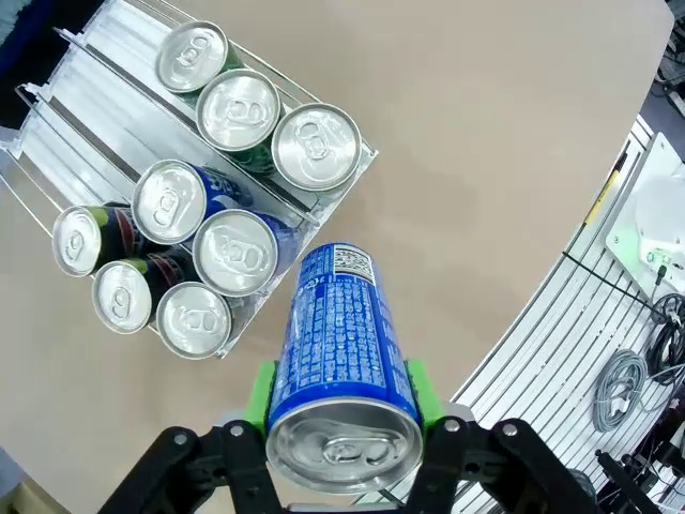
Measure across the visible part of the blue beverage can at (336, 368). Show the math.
Real size ≈ 4.3 cm
Endpoints: (277, 368), (405, 368)
Size in pixels = 405 - 277 = 128 px
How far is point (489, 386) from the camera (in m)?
0.528
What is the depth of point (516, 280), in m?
0.374
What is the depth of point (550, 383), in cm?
53.2
